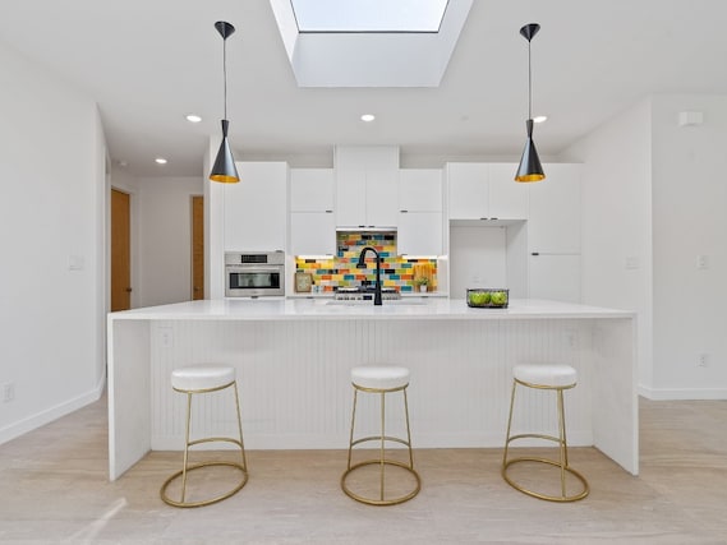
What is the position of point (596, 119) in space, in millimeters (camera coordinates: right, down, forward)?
(2289, -1509, 3655)

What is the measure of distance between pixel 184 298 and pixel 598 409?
17.8ft

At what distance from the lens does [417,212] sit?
429cm

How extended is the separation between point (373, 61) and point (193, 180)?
12.7 feet

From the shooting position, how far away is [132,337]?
83.9 inches

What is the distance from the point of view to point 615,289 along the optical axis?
3.61 m

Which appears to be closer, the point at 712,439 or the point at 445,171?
the point at 712,439

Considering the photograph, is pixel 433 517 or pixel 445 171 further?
pixel 445 171

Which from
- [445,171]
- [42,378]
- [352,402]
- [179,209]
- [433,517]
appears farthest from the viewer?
[179,209]

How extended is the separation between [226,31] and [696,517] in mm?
3483

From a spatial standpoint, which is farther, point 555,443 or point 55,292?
point 55,292

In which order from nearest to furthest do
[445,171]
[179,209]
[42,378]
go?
[42,378], [445,171], [179,209]

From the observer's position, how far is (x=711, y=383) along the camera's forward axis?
318 cm

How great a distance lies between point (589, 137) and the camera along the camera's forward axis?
403 cm

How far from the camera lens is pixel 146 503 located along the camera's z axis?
1.80 m

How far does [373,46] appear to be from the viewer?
113 inches

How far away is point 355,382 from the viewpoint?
1902 millimetres

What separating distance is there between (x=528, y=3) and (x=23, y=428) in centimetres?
419

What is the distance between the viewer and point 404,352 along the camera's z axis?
232 cm

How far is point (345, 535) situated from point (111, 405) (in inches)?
54.2

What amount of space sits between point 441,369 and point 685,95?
10.5ft

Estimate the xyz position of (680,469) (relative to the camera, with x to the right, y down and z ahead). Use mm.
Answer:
(1766, 1096, 2067)

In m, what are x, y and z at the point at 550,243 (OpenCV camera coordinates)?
(2.09, -0.33, 4.17)
